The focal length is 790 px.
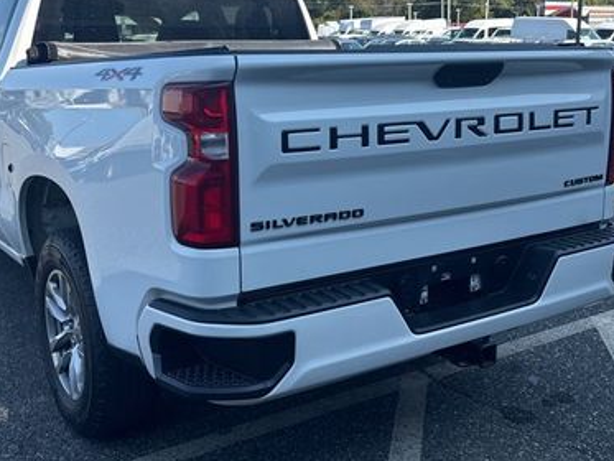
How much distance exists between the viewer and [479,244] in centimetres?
303

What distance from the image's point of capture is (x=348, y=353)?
258 cm

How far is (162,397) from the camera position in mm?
3297

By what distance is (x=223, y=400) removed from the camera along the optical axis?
8.16ft

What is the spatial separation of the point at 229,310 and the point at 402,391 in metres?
1.64

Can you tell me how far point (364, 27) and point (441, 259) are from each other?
65885mm

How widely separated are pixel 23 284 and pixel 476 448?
335 centimetres

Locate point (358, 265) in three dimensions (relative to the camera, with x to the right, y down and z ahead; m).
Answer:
(0.17, 0.12, 2.68)

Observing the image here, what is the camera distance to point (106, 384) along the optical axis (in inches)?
120

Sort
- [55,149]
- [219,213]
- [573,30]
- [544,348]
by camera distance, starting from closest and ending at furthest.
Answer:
[219,213] → [55,149] → [544,348] → [573,30]

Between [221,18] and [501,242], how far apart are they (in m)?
2.43

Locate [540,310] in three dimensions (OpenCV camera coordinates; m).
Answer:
(0.91, 0.31, 3.13)

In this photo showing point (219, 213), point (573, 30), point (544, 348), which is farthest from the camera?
point (573, 30)

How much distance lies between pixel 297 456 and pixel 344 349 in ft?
2.82

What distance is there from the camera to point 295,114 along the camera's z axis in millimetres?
2426

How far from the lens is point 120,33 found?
173 inches

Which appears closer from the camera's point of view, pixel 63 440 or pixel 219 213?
pixel 219 213

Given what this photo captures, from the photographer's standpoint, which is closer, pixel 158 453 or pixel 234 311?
pixel 234 311

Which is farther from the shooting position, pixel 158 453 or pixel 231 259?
pixel 158 453

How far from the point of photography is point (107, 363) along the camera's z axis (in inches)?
118

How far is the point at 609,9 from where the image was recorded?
61012mm

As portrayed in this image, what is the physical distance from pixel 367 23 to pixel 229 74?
66802 mm

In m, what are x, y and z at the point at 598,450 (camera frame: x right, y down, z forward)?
(1.18, 0.89, 3.30)
